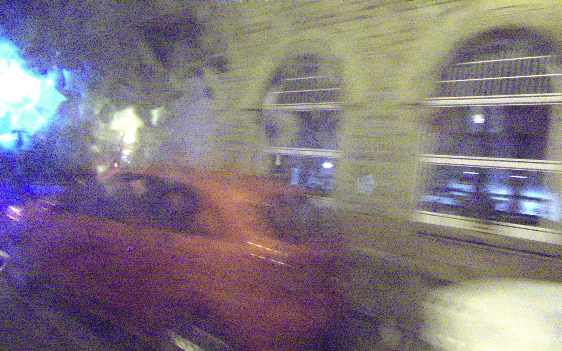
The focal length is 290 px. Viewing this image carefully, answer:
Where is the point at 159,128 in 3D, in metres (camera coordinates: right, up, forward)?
(-3.47, 1.49, 8.19)

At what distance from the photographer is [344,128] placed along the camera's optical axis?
213 inches

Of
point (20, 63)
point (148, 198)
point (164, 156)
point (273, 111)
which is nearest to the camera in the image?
point (148, 198)

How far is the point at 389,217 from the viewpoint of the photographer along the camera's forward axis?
4.89 metres

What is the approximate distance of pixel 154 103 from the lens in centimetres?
830

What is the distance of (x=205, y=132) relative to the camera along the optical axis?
7.61 metres

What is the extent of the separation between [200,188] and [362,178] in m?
3.62

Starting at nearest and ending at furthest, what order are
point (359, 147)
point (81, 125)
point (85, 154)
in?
point (359, 147)
point (85, 154)
point (81, 125)

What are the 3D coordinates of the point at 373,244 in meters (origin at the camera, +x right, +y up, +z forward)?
(1.57, -1.00, 4.95)

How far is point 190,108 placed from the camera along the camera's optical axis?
313 inches

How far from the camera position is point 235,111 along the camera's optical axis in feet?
22.1

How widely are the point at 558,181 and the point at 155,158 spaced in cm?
857

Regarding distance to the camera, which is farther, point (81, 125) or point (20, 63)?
point (20, 63)

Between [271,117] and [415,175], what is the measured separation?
336cm

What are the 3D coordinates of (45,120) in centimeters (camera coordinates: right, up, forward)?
(-1118, 286, 1362)

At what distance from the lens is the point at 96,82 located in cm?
999

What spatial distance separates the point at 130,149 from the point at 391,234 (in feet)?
25.3

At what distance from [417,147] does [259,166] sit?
3288 millimetres

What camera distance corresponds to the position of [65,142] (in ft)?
38.5

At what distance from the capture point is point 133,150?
28.6ft

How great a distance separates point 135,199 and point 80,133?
12273 millimetres

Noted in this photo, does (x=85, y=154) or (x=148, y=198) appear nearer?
(x=148, y=198)

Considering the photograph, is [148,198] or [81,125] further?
[81,125]
